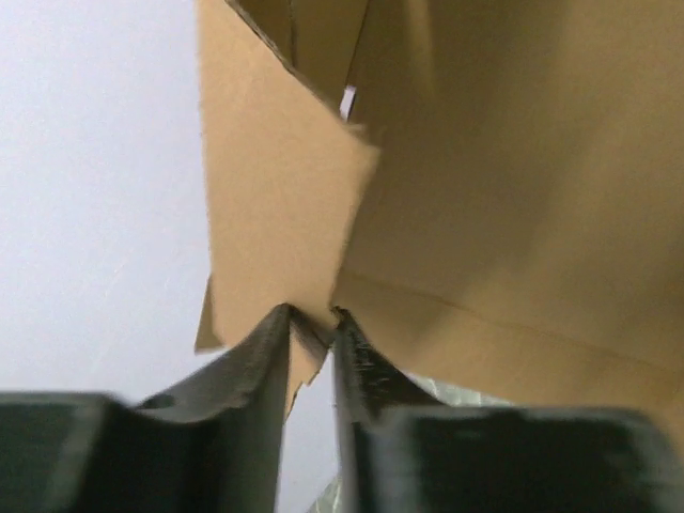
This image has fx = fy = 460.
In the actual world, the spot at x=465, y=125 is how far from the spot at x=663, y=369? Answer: 179 mm
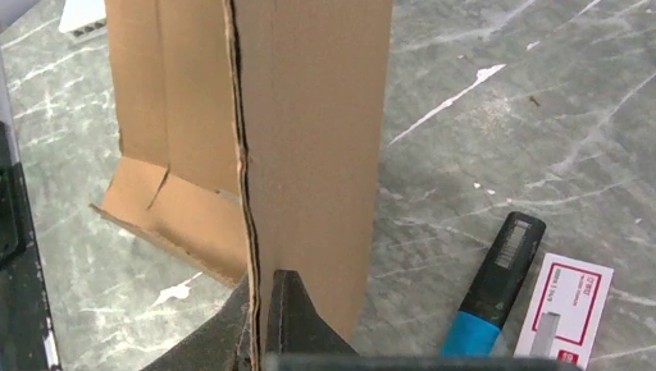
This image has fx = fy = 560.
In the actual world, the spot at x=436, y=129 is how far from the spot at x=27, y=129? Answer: 463 mm
